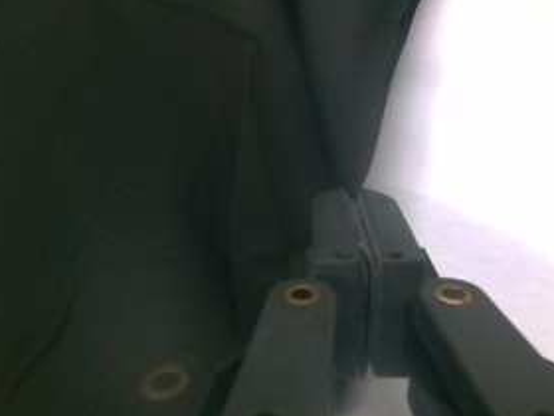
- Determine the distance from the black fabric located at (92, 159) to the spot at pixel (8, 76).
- approx. 2.1 in
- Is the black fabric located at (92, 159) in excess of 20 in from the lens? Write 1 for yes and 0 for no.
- 0
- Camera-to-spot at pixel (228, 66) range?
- approx. 6.8 in
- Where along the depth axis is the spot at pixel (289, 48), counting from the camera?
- approx. 6.6 in
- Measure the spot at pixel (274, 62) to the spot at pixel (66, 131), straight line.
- approx. 3.7 in
